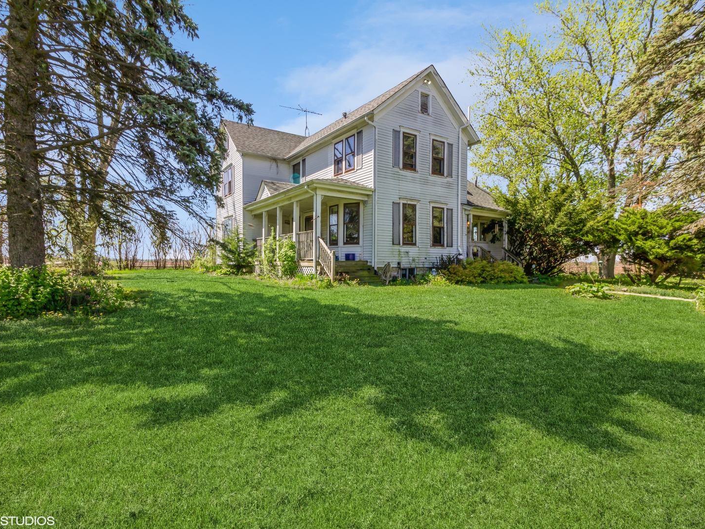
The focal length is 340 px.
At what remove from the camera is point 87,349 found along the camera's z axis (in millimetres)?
4792

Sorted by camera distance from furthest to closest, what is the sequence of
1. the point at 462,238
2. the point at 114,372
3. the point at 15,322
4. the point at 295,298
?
the point at 462,238, the point at 295,298, the point at 15,322, the point at 114,372

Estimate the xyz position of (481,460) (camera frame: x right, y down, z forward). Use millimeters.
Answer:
(940, 1431, 2494)

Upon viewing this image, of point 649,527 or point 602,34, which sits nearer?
point 649,527

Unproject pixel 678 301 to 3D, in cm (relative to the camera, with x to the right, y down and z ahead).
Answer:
(846, 96, 886)

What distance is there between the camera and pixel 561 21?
58.4 ft

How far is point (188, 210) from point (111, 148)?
2127 mm

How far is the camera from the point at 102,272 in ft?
24.8

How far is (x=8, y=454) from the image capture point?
2.47 m

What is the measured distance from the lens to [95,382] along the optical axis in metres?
3.73

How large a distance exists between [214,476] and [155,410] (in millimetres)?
1245

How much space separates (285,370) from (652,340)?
587 cm

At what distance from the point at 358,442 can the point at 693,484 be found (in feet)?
7.53

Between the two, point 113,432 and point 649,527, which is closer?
point 649,527

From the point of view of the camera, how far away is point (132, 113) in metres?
6.27

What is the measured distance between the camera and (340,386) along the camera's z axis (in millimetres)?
3674

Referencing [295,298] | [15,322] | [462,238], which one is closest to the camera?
[15,322]

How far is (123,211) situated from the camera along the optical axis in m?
7.16

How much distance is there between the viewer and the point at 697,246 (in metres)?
11.2

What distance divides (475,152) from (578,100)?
5.89 m

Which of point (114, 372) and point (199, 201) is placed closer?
point (114, 372)

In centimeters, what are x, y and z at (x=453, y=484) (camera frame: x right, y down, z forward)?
(67, 145, 226)

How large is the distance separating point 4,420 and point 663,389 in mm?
6458
